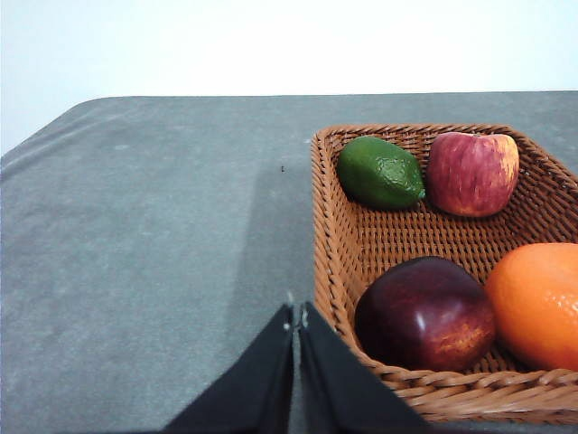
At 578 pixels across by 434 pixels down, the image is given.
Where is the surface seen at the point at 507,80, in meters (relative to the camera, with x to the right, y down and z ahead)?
(0.351, -0.230, 0.702)

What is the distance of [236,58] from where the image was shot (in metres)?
0.680

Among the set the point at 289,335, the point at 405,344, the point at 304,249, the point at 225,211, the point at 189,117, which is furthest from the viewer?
the point at 189,117

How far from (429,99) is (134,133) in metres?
0.461

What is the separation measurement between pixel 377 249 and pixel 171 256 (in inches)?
6.61

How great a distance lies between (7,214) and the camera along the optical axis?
393mm

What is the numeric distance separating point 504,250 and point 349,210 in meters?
0.126

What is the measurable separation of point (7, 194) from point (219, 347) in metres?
0.319

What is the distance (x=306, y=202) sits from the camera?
1.335 feet

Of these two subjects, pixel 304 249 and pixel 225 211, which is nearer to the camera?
pixel 304 249

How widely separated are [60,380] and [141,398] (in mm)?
53

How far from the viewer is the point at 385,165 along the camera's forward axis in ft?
1.126

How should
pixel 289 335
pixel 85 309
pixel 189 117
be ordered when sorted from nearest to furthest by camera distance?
pixel 289 335 < pixel 85 309 < pixel 189 117

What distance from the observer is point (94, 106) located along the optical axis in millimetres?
681

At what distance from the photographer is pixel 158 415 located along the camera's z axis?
0.221 metres

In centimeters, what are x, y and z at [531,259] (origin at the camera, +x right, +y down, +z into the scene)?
(12.4, 2.3, 22.2)

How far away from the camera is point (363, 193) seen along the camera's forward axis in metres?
0.360

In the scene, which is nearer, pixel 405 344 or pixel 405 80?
pixel 405 344

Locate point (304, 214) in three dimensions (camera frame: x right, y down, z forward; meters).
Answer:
(0.004, -0.001, 0.387)

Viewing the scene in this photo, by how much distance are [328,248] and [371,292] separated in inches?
1.52

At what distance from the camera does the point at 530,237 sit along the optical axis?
320mm

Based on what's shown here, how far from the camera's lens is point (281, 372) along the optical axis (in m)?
0.087

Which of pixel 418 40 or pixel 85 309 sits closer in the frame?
pixel 85 309
